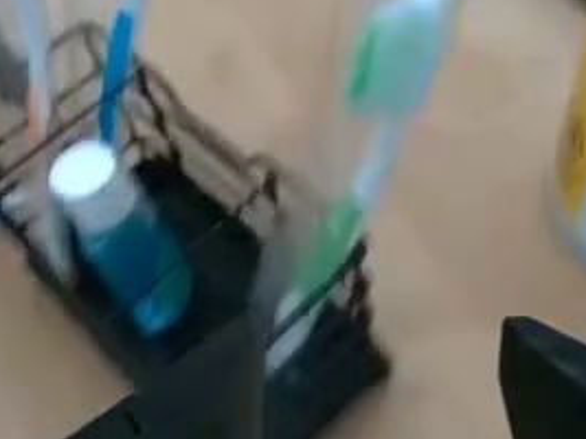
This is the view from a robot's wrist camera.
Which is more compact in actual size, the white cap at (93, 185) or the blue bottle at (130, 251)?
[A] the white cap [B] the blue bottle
A
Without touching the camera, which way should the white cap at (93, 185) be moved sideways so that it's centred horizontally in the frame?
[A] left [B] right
B
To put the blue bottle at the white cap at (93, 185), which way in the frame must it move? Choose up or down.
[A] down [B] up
B
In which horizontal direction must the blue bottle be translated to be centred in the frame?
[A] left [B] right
B
